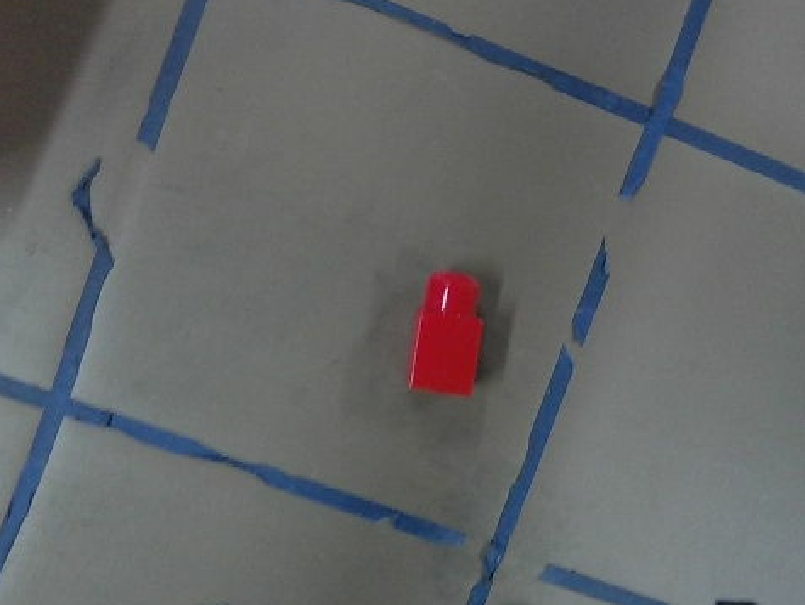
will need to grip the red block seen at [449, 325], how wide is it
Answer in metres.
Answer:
roughly 0.032 metres
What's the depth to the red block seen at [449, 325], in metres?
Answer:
0.375 metres.
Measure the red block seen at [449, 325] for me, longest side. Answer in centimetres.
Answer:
Approximately 5.8 centimetres.
